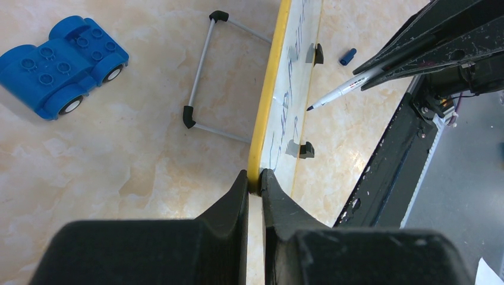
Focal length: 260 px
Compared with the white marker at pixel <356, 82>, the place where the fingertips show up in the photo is lower.
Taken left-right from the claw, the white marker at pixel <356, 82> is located 0.093 metres to the right.
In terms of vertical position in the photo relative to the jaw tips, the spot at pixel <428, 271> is further down.
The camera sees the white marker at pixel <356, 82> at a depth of 0.239 metres.
